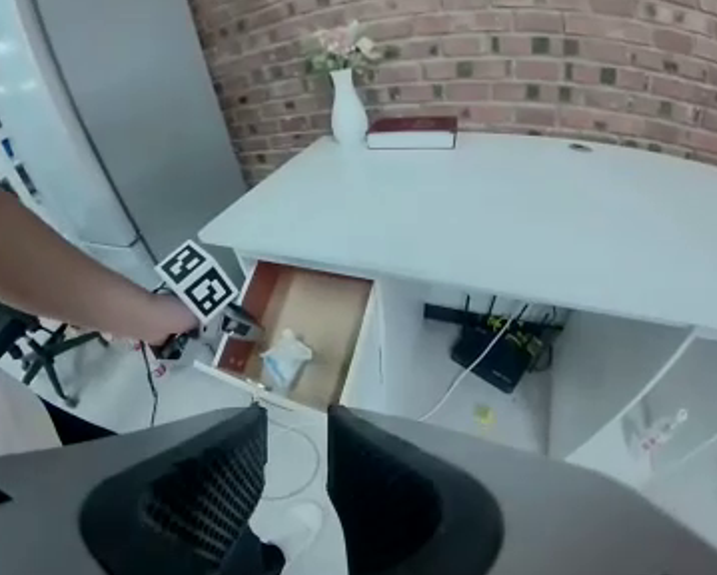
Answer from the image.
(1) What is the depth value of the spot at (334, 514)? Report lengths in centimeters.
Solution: 85.5 cm
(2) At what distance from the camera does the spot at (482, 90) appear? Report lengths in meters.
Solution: 0.750 m
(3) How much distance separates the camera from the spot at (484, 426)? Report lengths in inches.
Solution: 40.3 in
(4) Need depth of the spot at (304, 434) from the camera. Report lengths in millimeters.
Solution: 1051 mm
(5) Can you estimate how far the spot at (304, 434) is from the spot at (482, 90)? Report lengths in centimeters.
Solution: 124.7 cm
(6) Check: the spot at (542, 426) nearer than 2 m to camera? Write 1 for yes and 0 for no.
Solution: 1
